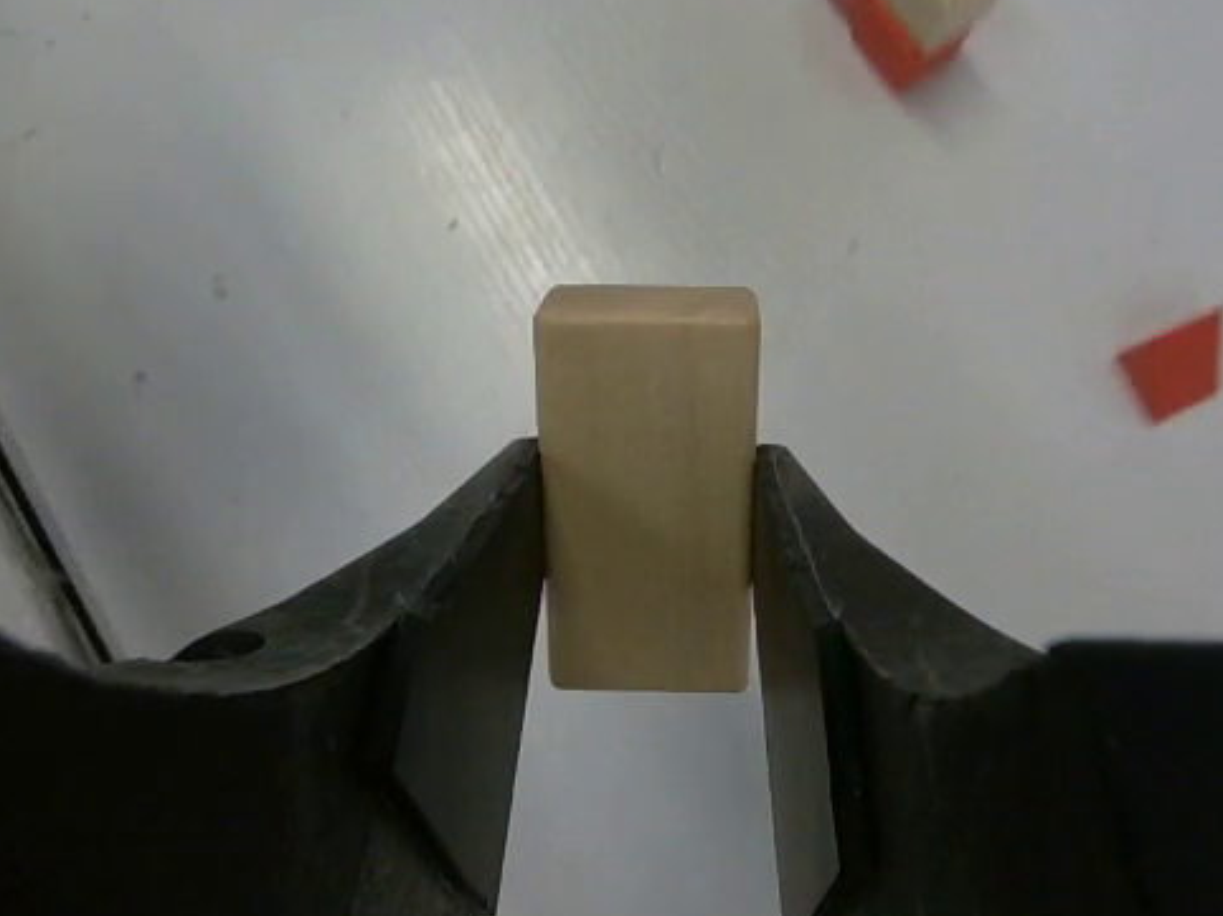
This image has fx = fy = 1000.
The Euclidean distance from the pale tan wooden block at x=645, y=369 to the red-orange block at x=1176, y=371 measures 11.2 inches.
The depth at the pale tan wooden block at x=645, y=369 is 5.0 inches.
From the image, the width of the red-orange block at x=1176, y=371 is estimated at 1.3 inches.
